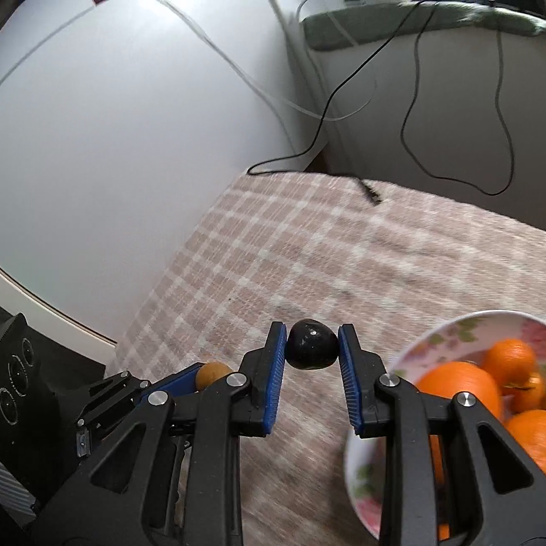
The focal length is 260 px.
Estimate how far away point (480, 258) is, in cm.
19.5
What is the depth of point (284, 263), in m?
0.266
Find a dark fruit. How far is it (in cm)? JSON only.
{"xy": [310, 350], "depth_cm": 11.0}
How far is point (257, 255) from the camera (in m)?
0.283
